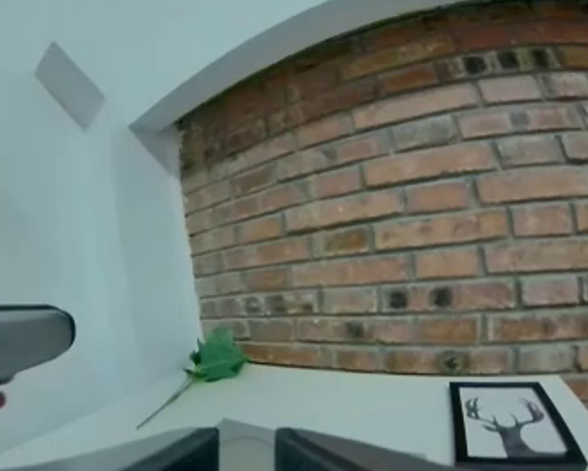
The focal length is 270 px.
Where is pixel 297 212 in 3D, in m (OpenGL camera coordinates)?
(0.008, 0.049, -0.579)

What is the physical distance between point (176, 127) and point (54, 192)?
393 millimetres

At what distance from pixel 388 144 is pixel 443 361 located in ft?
1.346

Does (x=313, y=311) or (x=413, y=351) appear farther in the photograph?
(x=313, y=311)

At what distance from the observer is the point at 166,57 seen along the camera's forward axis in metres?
0.557

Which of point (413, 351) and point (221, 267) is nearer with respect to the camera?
point (413, 351)

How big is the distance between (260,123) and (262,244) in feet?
0.936

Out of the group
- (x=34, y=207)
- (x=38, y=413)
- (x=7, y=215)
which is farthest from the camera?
(x=34, y=207)

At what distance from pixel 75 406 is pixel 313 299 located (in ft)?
2.068

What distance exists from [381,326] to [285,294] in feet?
0.694

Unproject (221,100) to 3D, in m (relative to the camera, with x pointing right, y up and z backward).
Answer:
(-0.180, 0.364, -0.682)

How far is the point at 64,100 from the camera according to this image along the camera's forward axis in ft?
1.851

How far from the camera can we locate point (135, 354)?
1.638 feet

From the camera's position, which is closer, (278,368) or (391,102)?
(391,102)

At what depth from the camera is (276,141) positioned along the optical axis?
0.610 meters

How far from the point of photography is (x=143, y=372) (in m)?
0.498

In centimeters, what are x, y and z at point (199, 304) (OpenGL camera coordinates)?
(-25.7, -18.6, -68.4)

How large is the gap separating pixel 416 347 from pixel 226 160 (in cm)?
59.4

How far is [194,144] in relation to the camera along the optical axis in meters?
0.716

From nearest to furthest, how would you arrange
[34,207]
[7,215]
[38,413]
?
1. [38,413]
2. [7,215]
3. [34,207]

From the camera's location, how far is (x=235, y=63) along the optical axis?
0.524m

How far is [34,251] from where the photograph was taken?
1.478 ft

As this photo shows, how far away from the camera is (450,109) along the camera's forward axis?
463 millimetres
